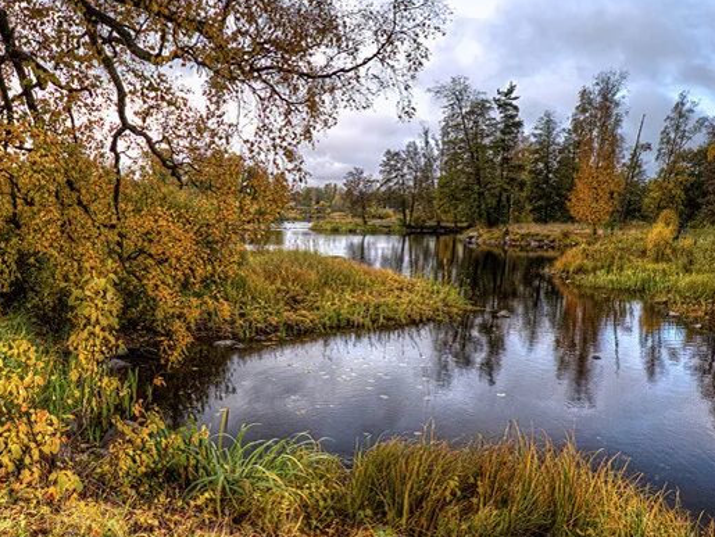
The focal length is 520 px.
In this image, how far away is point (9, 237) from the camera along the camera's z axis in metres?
8.54

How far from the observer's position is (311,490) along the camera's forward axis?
5.14 meters

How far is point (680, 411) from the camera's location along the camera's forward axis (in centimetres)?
905

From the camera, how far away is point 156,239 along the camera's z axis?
6.84 m

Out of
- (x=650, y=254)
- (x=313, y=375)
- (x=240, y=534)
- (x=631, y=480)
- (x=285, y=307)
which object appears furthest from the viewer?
(x=650, y=254)

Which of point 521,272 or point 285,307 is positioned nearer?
point 285,307

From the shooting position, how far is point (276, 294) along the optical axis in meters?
14.9

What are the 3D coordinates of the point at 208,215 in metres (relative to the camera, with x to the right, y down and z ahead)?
(-2.03, -0.71, 7.23)

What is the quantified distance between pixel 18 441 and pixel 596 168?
1429 inches

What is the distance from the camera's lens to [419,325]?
14.9 meters

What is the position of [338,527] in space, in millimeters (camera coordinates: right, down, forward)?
(-178, 2441, 4795)

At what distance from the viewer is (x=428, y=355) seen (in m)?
12.0

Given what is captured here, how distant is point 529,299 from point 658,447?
1210cm

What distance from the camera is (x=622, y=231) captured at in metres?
37.2

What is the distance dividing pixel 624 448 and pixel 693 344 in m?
7.59

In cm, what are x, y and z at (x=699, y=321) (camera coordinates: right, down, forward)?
(1053, 164, 1566)

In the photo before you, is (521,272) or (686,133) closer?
(521,272)

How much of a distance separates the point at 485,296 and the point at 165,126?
599 inches

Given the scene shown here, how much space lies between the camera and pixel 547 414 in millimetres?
8790

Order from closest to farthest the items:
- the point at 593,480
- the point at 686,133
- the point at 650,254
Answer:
1. the point at 593,480
2. the point at 650,254
3. the point at 686,133

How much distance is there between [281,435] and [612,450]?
4.92m

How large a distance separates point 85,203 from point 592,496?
6.69 metres

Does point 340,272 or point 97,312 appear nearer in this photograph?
point 97,312
